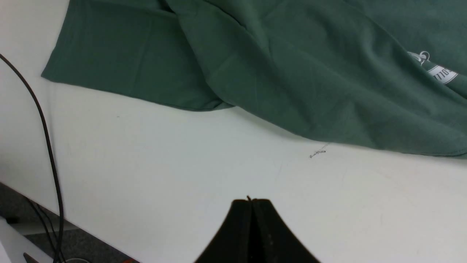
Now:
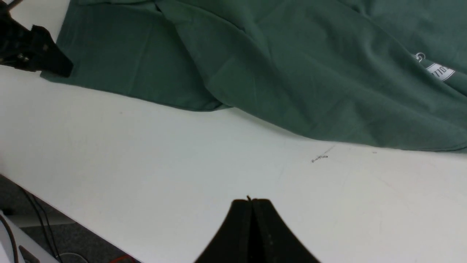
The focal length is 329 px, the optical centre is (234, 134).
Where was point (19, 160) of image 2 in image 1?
[20, 169]
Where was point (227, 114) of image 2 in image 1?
[226, 114]
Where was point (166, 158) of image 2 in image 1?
[165, 161]
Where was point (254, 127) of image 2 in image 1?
[251, 125]
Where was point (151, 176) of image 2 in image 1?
[151, 179]
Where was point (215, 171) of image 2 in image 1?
[214, 171]
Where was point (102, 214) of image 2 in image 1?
[104, 218]
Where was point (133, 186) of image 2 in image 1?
[134, 190]
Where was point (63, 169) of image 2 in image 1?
[64, 176]
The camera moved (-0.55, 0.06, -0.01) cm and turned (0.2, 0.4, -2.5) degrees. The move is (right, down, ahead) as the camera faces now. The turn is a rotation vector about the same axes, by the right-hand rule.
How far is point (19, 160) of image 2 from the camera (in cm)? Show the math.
In image 1: (20, 169)
Lens distortion: small
Corrected for the turn = (20, 169) rotated by (-0.2, -0.4, 2.5) degrees = (15, 161)
Parallax in x = 15 - 19 = -4 px, too small to triangulate
Depth: about 47.6 cm
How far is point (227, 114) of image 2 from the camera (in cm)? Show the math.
In image 1: (226, 114)
Lens distortion: small
Corrected for the turn = (226, 114) rotated by (-0.2, -0.4, 2.5) degrees = (225, 115)
Parallax in x = 225 - 227 = -2 px, too small to triangulate
Depth: about 38.4 cm
